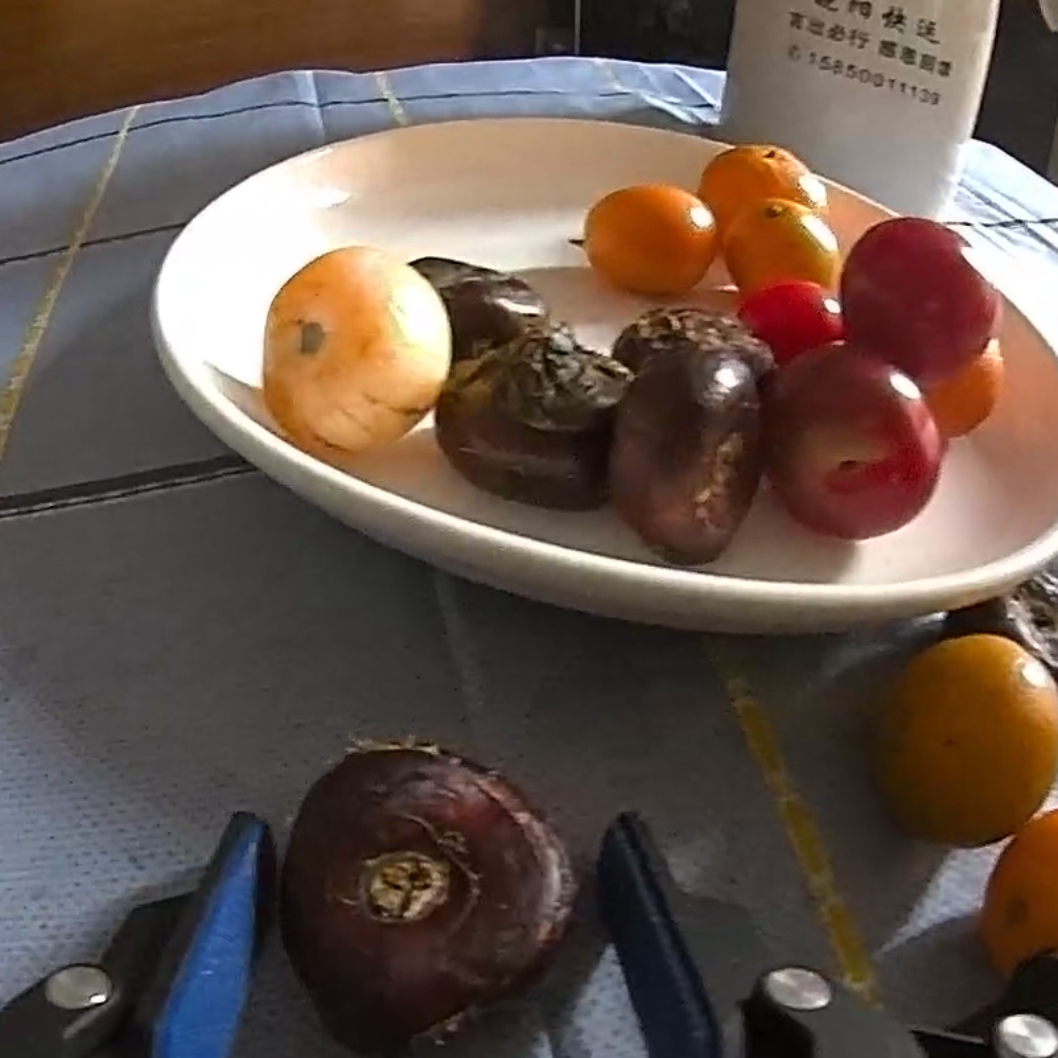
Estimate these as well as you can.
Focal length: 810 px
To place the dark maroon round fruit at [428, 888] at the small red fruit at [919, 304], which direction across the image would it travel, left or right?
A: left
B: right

B

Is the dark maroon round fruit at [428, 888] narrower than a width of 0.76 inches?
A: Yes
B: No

B

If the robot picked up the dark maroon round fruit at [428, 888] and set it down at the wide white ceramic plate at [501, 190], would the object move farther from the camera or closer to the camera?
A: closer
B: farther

B

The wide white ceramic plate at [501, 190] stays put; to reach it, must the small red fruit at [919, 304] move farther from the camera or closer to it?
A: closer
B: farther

B

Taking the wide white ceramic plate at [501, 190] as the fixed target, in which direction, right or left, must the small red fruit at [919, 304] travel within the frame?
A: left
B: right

A

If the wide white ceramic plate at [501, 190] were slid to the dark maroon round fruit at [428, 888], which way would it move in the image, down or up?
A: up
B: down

B

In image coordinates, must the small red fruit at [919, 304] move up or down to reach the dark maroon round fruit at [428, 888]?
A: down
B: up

A

